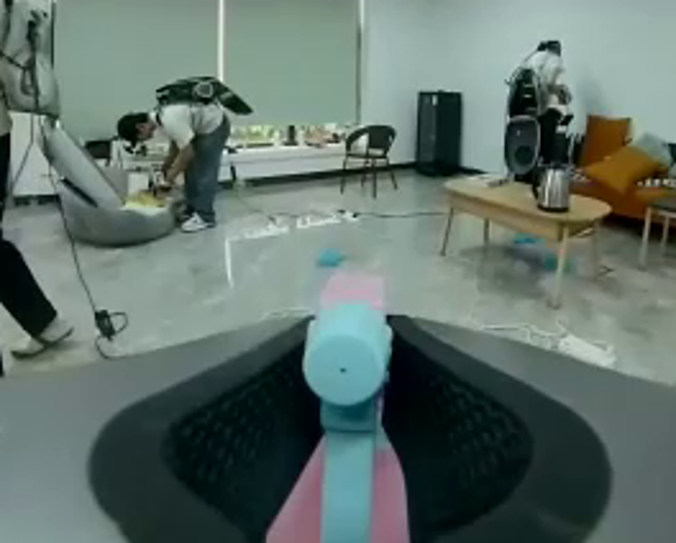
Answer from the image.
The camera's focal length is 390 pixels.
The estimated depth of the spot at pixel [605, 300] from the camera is 1.81 m.
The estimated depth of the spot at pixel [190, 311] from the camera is 1.91 m.
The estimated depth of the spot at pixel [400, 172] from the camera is 4.65 m.
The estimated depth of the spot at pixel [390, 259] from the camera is 2.43 m.
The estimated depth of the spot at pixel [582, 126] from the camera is 3.09 m.
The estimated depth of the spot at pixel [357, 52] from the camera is 4.15 m.
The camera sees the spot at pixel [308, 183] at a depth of 4.28 m.
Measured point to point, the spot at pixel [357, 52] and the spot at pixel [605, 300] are 3.84 m apart.
